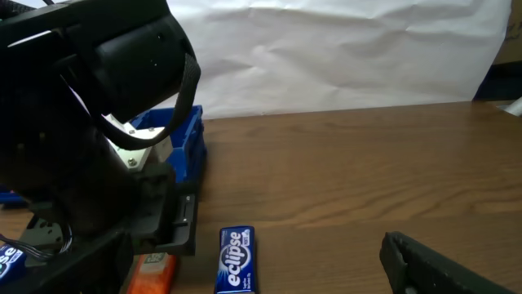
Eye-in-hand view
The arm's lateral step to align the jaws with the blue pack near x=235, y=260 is 2.6cm to the left.
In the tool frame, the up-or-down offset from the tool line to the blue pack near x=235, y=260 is 14.5cm down.
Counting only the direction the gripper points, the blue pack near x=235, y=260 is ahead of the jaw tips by 10.4cm.
